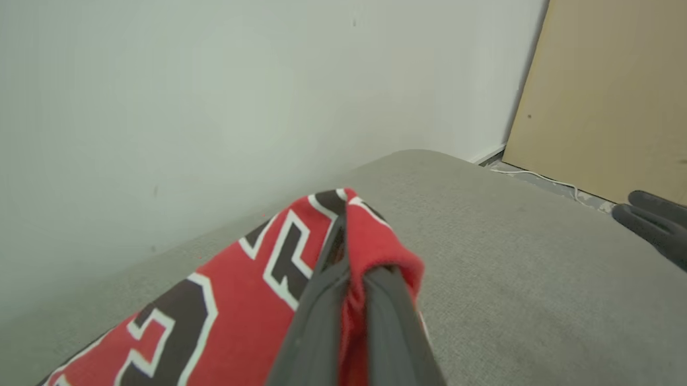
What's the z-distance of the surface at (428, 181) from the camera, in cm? 52.8 cm
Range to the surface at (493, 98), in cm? 108.3 cm
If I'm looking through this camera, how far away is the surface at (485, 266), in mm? 342 mm
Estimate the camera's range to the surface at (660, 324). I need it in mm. 289 mm
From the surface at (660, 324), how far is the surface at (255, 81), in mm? 560 mm
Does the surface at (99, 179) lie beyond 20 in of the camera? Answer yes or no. no
